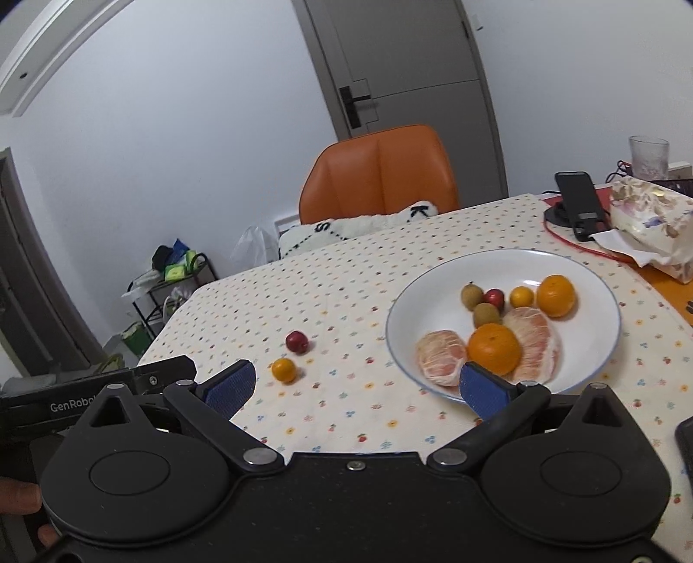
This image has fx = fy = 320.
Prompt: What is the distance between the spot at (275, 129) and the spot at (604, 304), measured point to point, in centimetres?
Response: Roughly 173.9 cm.

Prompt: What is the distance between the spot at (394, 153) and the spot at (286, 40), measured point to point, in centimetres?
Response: Roughly 117.3 cm.

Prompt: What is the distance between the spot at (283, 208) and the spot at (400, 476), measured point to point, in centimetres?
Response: Roughly 186.0 cm.

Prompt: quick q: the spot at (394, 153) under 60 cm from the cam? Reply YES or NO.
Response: NO.

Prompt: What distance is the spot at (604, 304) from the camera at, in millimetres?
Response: Roughly 215 mm.

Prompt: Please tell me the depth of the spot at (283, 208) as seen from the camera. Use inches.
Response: Roughly 70.7 in.

